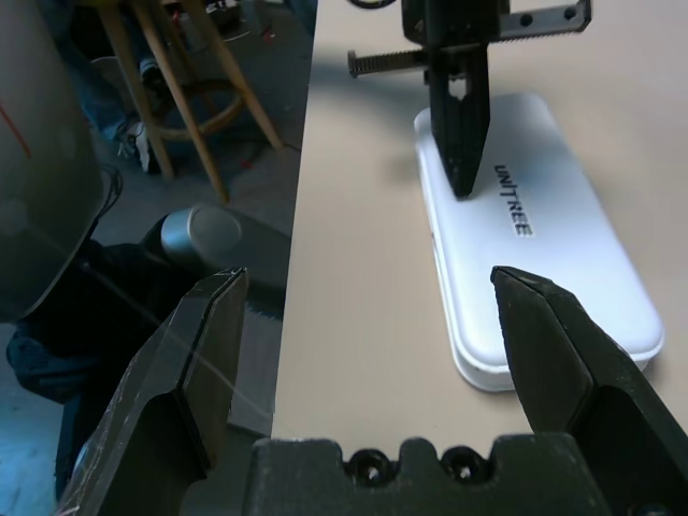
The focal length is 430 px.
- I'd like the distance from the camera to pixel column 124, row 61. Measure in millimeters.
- 1240 mm.
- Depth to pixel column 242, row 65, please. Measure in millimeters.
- 2134 mm, roughly.
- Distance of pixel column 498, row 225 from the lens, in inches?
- 8.9 in from the camera.
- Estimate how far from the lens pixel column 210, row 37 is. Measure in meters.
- Pixel column 210, row 37 sits about 1.312 m away.
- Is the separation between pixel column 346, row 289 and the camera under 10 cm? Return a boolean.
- false
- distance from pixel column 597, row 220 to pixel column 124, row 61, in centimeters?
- About 139.4 cm apart.
